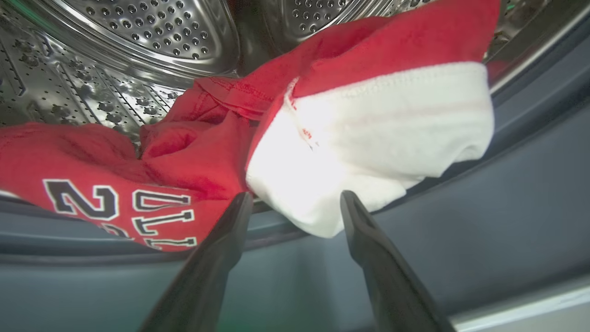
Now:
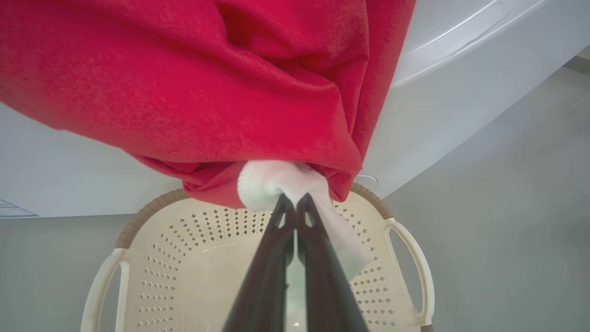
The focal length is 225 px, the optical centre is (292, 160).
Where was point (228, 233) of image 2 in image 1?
out of view
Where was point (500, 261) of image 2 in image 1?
out of view
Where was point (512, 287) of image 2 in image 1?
out of view
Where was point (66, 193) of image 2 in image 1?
out of view
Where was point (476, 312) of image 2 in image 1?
out of view
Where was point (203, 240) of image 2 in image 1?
out of view
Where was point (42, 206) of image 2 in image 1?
out of view
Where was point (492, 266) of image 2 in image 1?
out of view
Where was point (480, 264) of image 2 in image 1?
out of view
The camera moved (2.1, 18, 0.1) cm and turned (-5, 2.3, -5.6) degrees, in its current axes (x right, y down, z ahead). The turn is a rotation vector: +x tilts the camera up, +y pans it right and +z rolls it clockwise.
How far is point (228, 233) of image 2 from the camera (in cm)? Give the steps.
In image 1: out of view, so can't triangulate
Estimated depth ~ 29.9 cm
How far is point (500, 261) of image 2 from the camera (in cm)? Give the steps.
In image 1: out of view, so can't triangulate
Estimated depth ~ 40.5 cm
